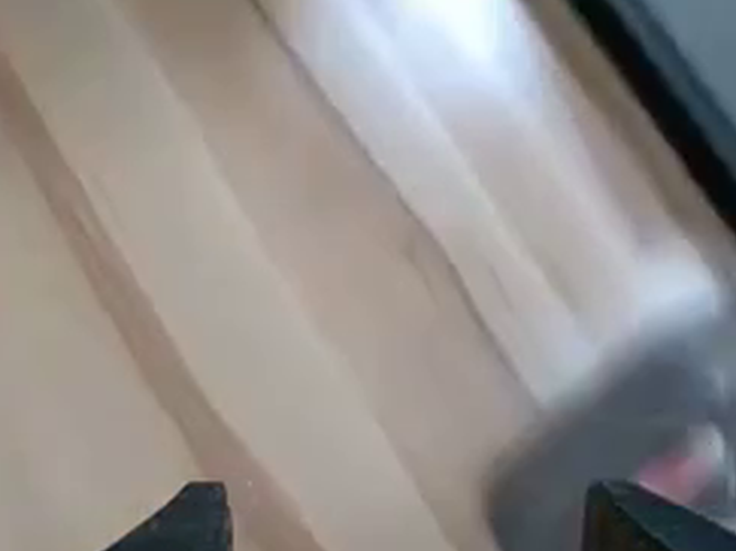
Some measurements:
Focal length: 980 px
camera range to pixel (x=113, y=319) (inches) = 10.9
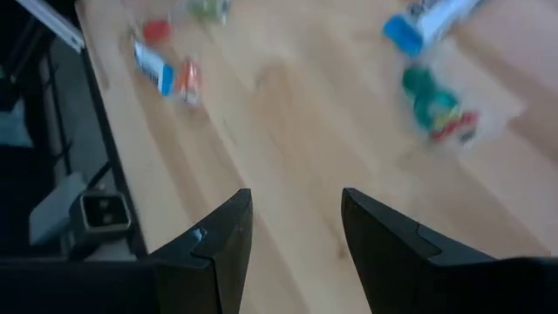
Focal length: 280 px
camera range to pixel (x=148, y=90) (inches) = 13.2
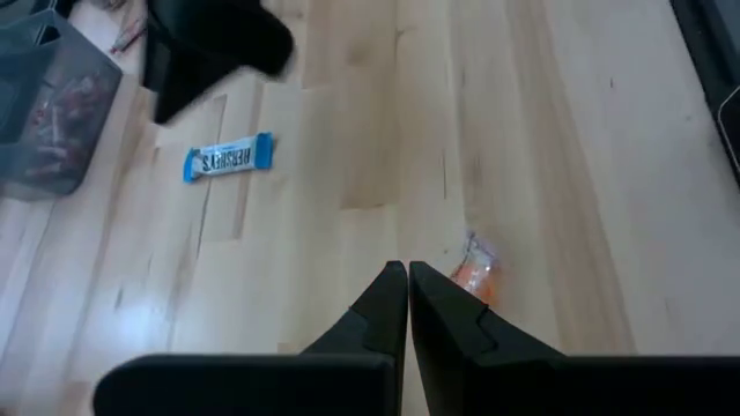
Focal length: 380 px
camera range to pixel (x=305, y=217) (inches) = 11.3
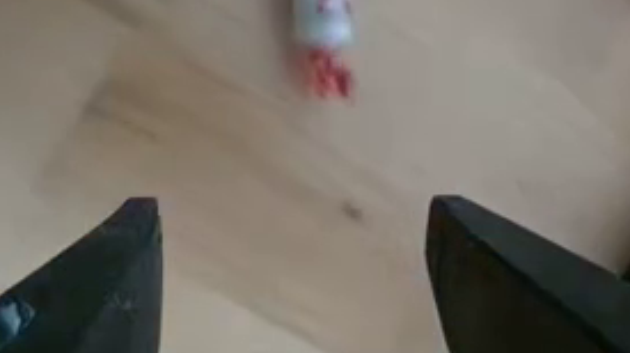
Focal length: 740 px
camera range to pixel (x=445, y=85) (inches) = 7.2
